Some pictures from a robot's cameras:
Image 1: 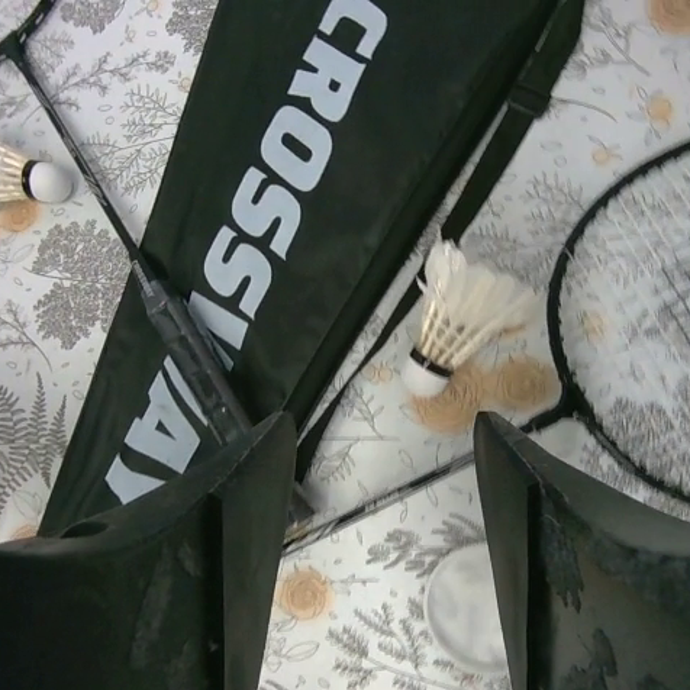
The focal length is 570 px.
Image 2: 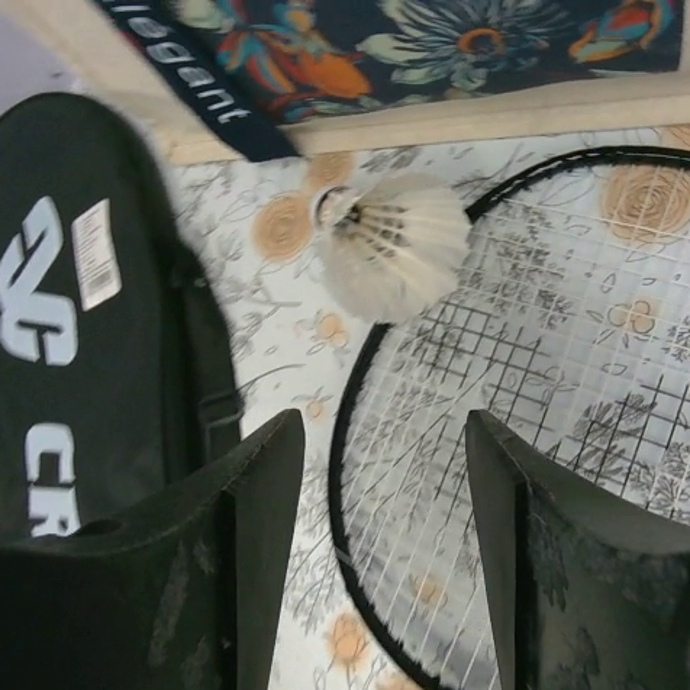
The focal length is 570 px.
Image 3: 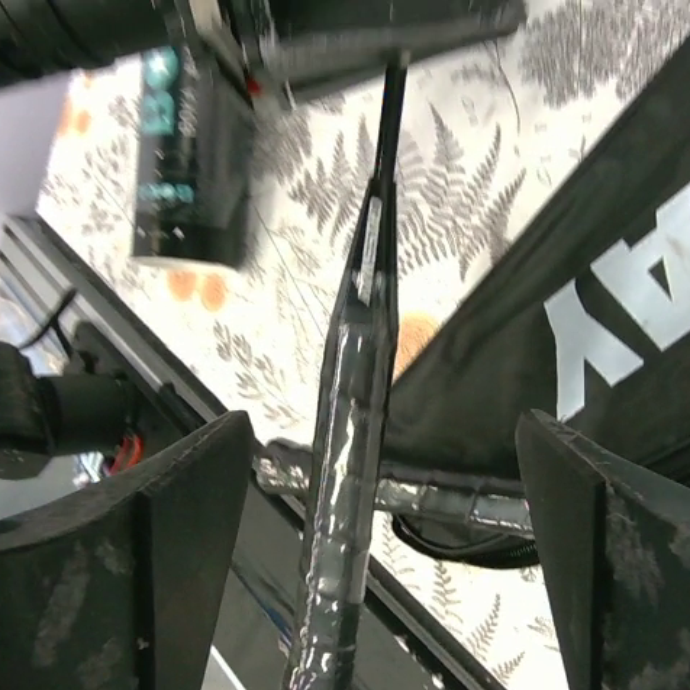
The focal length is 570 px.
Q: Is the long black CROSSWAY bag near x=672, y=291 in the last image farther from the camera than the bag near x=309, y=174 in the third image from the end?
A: nope
